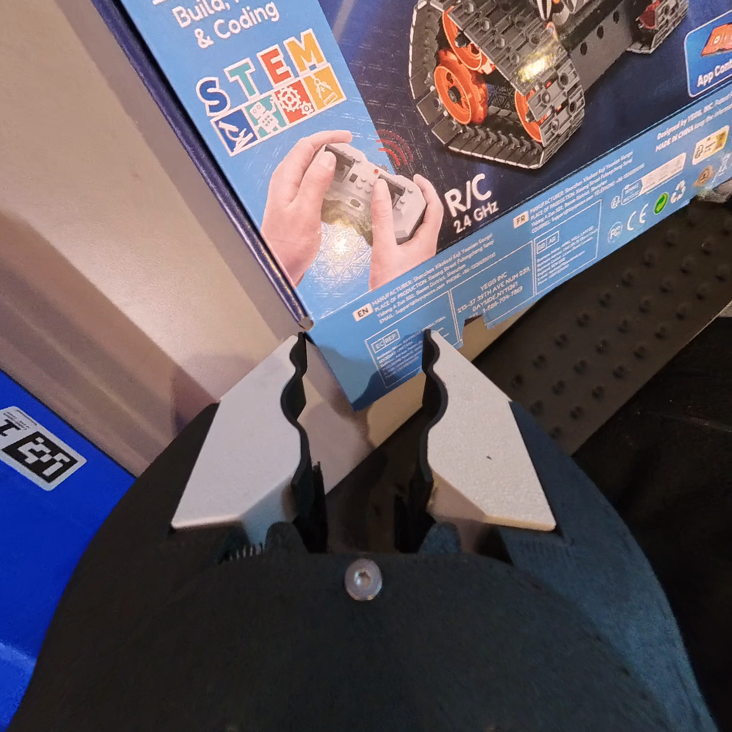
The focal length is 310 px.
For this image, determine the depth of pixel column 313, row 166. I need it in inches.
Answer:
5
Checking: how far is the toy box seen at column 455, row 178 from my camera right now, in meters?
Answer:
0.13
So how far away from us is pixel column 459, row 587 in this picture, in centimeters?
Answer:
5
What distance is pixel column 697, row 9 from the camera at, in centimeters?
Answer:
14
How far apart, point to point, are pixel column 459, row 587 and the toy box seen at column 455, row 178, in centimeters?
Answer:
15
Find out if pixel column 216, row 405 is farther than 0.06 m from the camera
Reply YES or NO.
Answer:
YES.
